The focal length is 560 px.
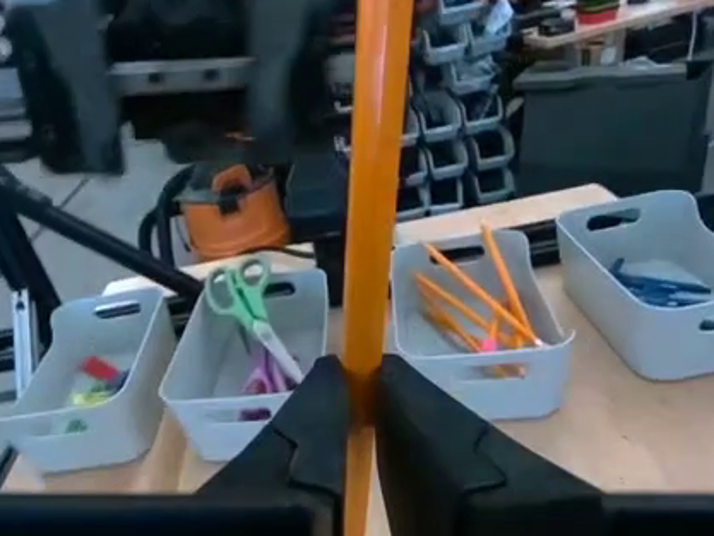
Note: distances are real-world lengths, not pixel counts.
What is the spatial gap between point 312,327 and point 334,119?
41.7cm

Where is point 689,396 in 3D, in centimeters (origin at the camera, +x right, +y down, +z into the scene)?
(26.6, 10.4, 46.9)

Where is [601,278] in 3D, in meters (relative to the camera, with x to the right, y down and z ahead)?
(0.216, 0.010, 0.515)

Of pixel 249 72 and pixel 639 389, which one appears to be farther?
pixel 639 389

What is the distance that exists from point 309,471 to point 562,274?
23.54 inches

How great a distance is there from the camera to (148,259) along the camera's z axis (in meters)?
0.613

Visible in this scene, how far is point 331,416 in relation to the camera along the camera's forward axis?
77 mm

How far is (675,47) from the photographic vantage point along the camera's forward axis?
2.257 meters

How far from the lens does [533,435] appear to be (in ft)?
1.500

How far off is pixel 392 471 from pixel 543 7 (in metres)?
2.508

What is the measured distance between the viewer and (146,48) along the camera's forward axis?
0.643 feet

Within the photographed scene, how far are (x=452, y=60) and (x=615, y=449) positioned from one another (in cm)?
190.1

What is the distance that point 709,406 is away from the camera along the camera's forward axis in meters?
0.458

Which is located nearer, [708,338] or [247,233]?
[708,338]

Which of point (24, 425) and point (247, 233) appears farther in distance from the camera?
point (247, 233)

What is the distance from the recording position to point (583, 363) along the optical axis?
519mm

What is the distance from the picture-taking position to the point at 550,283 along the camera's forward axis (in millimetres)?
638

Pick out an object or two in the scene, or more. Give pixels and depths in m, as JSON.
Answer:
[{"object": "pencil", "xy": [372, 213], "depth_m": 0.089}]
